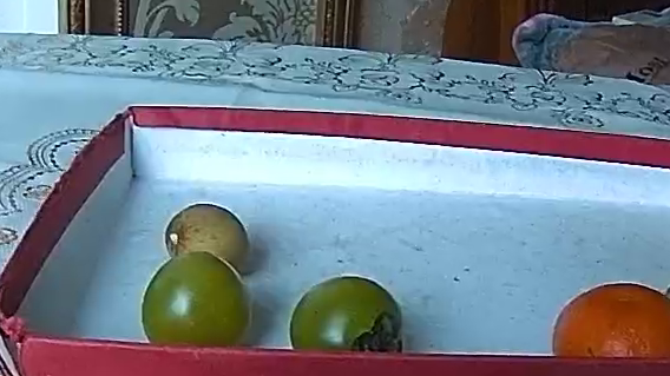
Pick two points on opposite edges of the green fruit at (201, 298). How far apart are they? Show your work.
Actual span ~ 3.2 cm
Endpoints: (143, 298), (247, 298)
Apparent span = 247 - 143 = 104 px
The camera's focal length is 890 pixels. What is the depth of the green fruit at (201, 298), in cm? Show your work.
Depth = focal length * actual span / apparent span = 890 * 3.2 / 104 = 27.4 cm
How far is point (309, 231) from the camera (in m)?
0.37
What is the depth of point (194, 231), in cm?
31.3
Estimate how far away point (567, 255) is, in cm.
36.7
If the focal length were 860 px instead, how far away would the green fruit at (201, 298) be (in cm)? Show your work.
Depth = focal length * actual span / apparent span = 860 * 3.2 / 104 = 26.5 cm
